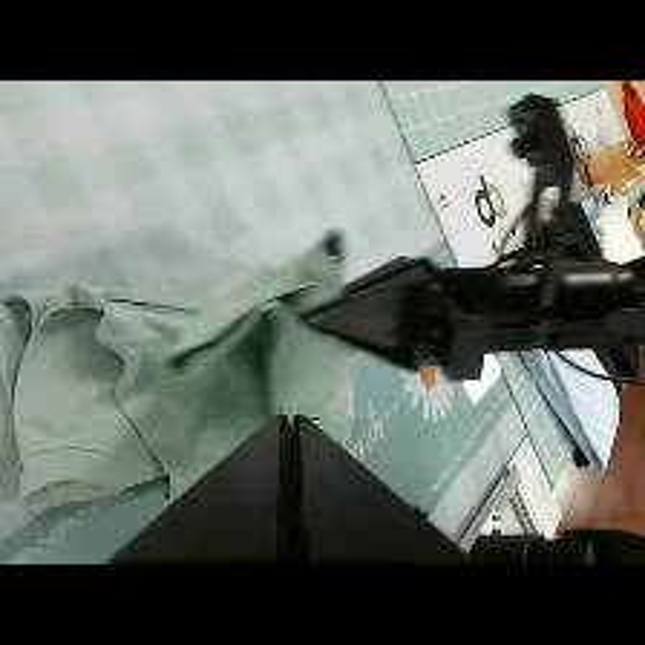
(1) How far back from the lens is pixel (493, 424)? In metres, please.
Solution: Estimated at 0.942 m.
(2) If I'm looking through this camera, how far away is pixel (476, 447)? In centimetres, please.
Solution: 89.5 cm from the camera.
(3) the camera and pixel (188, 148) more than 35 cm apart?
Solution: yes
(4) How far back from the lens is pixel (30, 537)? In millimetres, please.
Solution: Close to 456 mm.
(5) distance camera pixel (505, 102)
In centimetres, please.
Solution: It's roughly 126.3 cm from the lens.
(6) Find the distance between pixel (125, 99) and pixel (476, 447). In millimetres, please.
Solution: Estimated: 595 mm.
